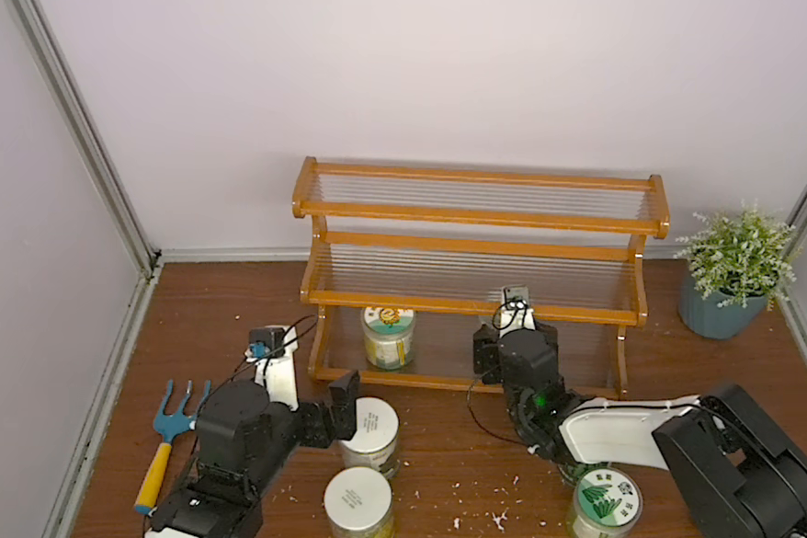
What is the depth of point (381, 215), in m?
0.879
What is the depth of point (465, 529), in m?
0.902
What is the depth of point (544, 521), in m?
0.911
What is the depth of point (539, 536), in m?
0.898
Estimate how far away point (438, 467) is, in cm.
96.6
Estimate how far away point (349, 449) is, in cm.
88.3
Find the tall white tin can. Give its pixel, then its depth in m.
(358, 500), 0.826 m
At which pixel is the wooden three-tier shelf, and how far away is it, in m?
(443, 249), 1.022 m
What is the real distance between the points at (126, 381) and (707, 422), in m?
0.879
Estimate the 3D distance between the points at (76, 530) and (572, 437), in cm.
69.0
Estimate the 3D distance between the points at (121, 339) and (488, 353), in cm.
68.4
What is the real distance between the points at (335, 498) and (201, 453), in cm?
26.2
